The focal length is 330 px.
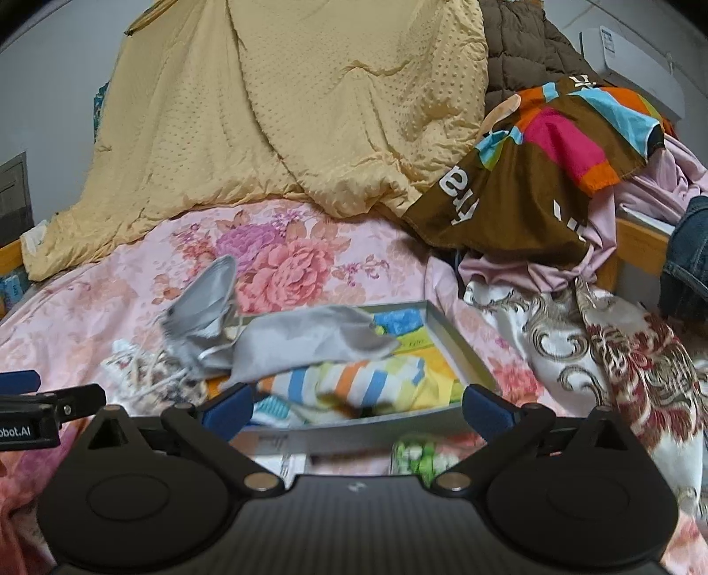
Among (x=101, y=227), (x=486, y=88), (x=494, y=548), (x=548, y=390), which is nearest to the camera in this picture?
(x=494, y=548)

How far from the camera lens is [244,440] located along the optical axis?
237 mm

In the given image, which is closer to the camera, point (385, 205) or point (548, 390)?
point (548, 390)

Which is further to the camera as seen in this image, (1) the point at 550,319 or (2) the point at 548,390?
(1) the point at 550,319

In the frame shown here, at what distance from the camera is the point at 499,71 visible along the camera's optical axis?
52.7 cm

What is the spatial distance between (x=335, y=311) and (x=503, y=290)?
1.009 feet

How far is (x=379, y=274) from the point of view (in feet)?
1.85

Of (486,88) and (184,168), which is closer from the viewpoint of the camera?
(486,88)

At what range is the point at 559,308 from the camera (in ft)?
1.27

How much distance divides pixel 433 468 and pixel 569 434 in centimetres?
15.8

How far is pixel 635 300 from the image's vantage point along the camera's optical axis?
0.35 m

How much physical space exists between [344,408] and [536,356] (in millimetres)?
238

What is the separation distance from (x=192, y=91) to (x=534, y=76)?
849 mm

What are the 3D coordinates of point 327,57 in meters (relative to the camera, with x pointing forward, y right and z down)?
(0.758, -0.092, -0.737)

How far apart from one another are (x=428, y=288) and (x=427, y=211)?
0.14 meters

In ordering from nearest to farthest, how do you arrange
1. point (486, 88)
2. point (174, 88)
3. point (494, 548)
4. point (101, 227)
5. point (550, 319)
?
point (494, 548) < point (550, 319) < point (486, 88) < point (101, 227) < point (174, 88)

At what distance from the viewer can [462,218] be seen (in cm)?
57.0

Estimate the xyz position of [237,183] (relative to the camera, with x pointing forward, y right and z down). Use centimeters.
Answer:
(63.4, -25.8, -26.6)

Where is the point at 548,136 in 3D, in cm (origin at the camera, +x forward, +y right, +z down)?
(39.1, 29.1, -26.3)

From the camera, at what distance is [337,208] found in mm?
607

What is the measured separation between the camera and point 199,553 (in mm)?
35

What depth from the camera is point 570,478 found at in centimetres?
4.9

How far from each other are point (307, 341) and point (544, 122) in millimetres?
479
